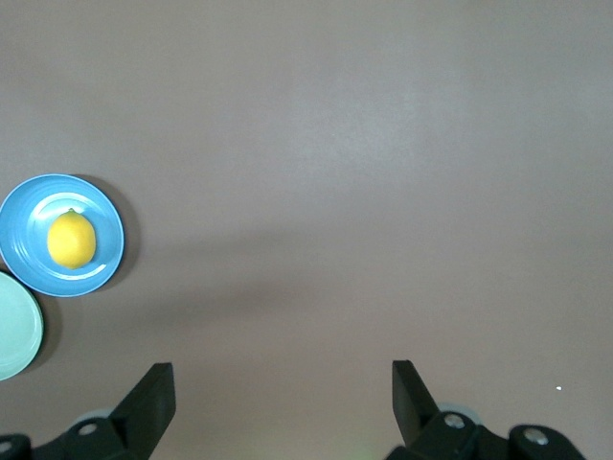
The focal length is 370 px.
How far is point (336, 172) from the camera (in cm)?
59.9
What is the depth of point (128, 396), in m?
0.121
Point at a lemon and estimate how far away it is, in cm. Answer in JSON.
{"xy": [72, 240], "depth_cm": 54.3}
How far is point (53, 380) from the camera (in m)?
0.642
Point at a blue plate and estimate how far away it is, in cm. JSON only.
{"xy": [106, 245], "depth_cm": 59.9}
